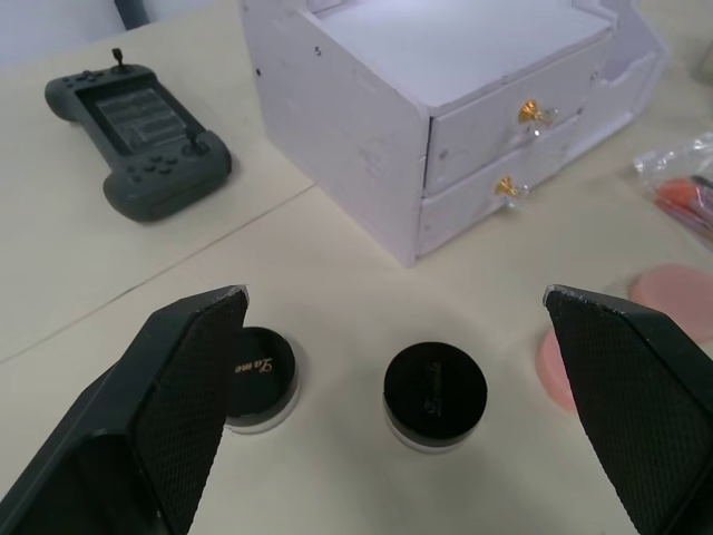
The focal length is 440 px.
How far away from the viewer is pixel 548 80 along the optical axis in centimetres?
25.1

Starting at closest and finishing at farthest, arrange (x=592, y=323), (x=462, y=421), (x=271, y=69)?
1. (x=592, y=323)
2. (x=462, y=421)
3. (x=271, y=69)

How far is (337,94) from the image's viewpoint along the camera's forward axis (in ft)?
0.844

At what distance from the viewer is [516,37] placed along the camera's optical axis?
26.7 cm

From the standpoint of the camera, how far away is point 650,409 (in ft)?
0.216

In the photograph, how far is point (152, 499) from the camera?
0.201ft

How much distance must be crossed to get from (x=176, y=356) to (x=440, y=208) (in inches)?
8.59

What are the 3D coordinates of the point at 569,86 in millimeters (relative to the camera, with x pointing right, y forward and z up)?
(131, 269, 109)

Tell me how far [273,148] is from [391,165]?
0.173m

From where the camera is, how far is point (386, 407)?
9.09 inches

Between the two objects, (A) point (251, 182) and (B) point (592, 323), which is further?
(A) point (251, 182)

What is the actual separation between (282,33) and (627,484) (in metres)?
0.282

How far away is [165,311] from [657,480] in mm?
82

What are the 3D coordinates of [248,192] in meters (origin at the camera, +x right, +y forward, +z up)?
(-0.088, 0.358, 0.058)

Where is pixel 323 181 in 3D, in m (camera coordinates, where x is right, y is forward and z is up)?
(-0.025, 0.336, 0.063)

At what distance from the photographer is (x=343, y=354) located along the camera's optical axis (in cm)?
27.2

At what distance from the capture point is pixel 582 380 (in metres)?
0.086

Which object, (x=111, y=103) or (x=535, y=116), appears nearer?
(x=535, y=116)

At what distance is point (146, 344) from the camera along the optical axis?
0.221 feet

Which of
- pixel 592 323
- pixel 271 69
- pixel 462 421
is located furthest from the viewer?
pixel 271 69

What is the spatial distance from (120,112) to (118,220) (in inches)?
3.88

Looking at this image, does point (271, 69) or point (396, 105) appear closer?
point (396, 105)

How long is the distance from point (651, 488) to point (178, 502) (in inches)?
2.82
